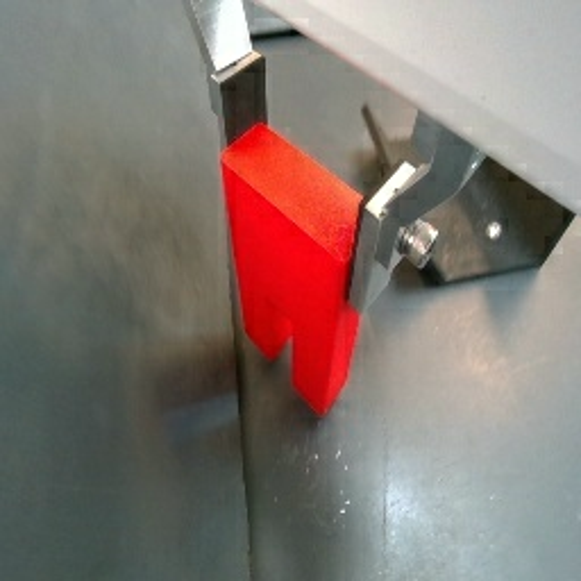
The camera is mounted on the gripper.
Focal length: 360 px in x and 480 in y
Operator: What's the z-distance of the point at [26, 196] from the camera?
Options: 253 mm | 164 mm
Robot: 164 mm
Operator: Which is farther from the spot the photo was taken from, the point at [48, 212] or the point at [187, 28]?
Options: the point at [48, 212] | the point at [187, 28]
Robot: the point at [187, 28]
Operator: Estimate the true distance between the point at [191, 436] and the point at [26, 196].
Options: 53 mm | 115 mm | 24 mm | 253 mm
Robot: 115 mm
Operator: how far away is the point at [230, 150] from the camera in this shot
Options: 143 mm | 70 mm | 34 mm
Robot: 143 mm
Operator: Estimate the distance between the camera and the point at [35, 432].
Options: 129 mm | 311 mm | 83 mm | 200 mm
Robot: 129 mm
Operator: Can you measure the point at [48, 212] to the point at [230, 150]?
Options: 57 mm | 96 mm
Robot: 96 mm
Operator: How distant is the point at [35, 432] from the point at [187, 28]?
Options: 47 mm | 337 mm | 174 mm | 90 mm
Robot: 337 mm
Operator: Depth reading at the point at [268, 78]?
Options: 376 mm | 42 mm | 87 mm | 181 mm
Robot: 376 mm
